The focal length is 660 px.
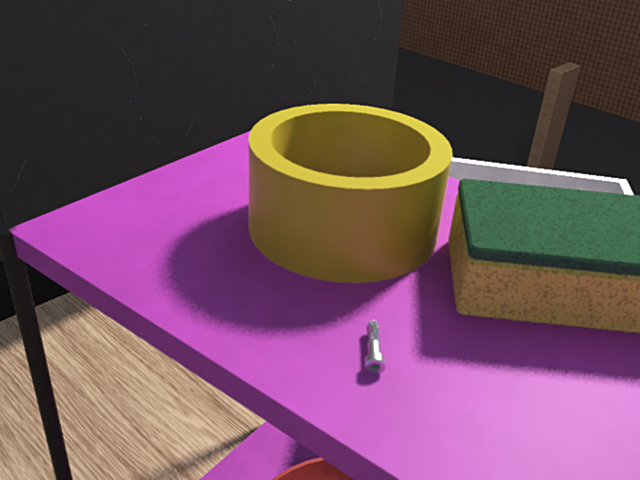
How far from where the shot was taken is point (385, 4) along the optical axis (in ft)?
2.725

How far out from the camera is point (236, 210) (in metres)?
0.348

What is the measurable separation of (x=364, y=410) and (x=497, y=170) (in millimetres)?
665

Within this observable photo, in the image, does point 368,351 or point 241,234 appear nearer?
point 368,351

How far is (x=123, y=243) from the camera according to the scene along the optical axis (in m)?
0.316

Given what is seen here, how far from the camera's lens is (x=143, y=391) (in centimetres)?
64.7

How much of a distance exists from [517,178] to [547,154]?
201.4cm

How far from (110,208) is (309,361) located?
15.0 centimetres

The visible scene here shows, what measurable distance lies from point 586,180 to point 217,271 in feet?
2.173

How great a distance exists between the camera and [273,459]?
57.0 centimetres

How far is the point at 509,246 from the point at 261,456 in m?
0.379

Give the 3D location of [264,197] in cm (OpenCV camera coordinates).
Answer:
(-2.5, -1.9, 29.8)

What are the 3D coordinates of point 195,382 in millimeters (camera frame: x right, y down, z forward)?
(-123, 141, 661)

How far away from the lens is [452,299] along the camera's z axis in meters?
0.293

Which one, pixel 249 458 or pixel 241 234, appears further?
pixel 249 458

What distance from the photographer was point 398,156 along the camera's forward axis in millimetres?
347

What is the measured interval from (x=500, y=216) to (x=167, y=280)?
148mm

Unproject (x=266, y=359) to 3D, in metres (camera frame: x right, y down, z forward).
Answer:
(-0.021, 0.046, 0.254)

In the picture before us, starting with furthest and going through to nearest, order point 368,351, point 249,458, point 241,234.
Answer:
point 249,458
point 241,234
point 368,351

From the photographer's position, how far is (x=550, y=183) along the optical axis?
2.767ft

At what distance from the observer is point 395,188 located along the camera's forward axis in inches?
10.91

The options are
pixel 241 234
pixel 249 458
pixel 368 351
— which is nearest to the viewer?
pixel 368 351
